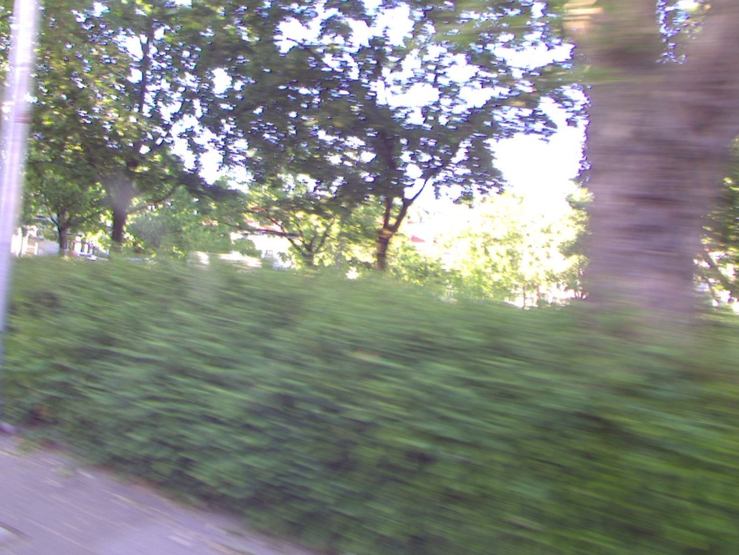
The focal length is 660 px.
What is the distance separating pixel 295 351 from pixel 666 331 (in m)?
1.83

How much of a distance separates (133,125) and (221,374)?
496 inches

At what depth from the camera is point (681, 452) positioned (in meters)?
2.95

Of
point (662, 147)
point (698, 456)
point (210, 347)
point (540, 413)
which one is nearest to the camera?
point (698, 456)

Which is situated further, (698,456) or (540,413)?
(540,413)

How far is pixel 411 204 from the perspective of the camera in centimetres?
1561

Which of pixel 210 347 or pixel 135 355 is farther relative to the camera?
pixel 135 355

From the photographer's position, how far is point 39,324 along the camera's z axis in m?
5.62

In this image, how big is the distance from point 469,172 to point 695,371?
18.4 metres

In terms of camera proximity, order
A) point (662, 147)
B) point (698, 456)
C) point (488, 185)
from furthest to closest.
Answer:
1. point (488, 185)
2. point (662, 147)
3. point (698, 456)

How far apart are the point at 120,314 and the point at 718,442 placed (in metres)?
3.84

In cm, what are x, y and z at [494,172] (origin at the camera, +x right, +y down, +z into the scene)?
(325, -267, 1814)

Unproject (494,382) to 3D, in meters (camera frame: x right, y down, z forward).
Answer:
(0.64, 0.53, 3.52)

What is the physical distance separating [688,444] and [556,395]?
555 millimetres

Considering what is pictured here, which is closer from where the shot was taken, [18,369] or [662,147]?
[662,147]

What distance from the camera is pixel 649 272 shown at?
3.72m

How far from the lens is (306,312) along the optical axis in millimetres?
4609

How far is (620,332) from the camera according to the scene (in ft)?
12.2

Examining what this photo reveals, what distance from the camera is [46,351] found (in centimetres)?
471

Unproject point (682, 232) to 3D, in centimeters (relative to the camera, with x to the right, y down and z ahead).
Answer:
(161, -22, 368)

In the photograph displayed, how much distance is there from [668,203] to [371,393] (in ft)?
5.92

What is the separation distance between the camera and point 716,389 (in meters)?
3.15

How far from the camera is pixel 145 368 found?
14.8 ft
